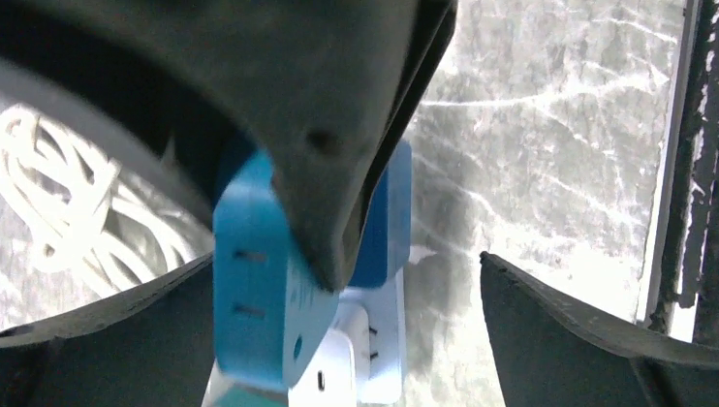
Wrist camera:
Distance from camera: which is greater, the surface at x=649, y=309 or the white plug at pixel x=326, y=392?
the surface at x=649, y=309

Distance from camera: which is greater, the surface at x=272, y=352 or the surface at x=585, y=67?
the surface at x=585, y=67

Distance from camera: which is greater, the surface at x=431, y=367 or the surface at x=200, y=320?
the surface at x=431, y=367

distance camera the surface at x=494, y=180
21.7 cm

Estimate the camera's range to the surface at x=551, y=123.
21.0 cm

Estimate the real-world distance between the white plug at pixel x=326, y=392 and the surface at x=272, y=352.
8.6 cm

Kindly provide the distance between the surface at x=431, y=367 and the surface at x=649, y=309.
11.3 cm

